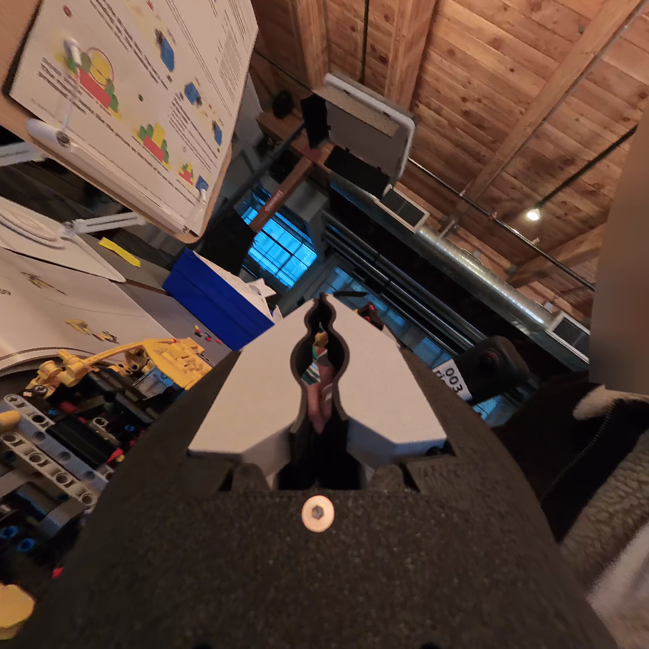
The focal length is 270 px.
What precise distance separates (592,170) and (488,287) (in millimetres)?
1459

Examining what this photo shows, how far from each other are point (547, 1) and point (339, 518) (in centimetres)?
315.3

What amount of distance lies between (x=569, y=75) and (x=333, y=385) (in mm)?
2759

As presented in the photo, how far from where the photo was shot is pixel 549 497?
25.5 cm

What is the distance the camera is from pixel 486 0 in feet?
6.52

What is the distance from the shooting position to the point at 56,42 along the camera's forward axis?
251mm

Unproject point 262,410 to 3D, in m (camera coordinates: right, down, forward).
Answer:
(-0.017, 0.023, 0.074)

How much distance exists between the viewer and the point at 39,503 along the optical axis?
112 millimetres

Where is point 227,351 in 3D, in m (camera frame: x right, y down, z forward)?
(-0.192, 0.054, 0.543)

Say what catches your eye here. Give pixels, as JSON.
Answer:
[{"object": "worktop", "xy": [190, 319]}]

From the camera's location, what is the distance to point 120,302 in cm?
38.5

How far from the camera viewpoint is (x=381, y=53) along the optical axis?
2855 millimetres

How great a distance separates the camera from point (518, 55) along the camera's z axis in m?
2.12

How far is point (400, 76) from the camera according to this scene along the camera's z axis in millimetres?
2522

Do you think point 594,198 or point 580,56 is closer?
point 580,56

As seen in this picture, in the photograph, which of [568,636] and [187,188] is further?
[187,188]

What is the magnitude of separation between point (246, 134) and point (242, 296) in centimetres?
553.0

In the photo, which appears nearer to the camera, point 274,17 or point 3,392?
point 3,392
